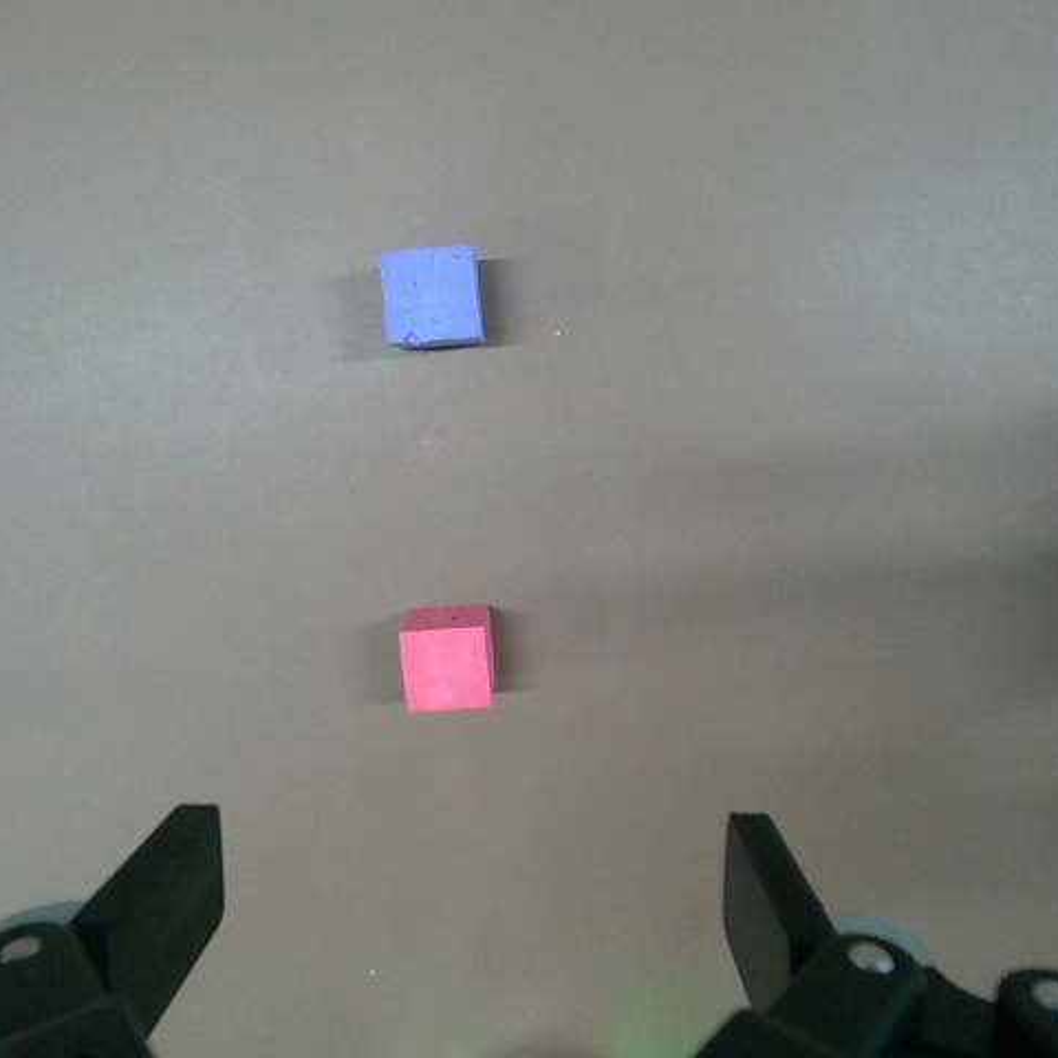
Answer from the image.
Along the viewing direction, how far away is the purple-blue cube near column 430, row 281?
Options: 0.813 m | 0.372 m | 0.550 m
0.550 m
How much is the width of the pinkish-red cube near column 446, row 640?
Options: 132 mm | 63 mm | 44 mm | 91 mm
63 mm
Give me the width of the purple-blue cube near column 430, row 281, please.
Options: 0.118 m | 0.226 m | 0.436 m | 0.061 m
0.061 m
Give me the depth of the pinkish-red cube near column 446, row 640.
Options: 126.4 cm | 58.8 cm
58.8 cm
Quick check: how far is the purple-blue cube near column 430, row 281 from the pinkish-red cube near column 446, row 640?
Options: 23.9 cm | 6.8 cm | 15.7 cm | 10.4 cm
23.9 cm
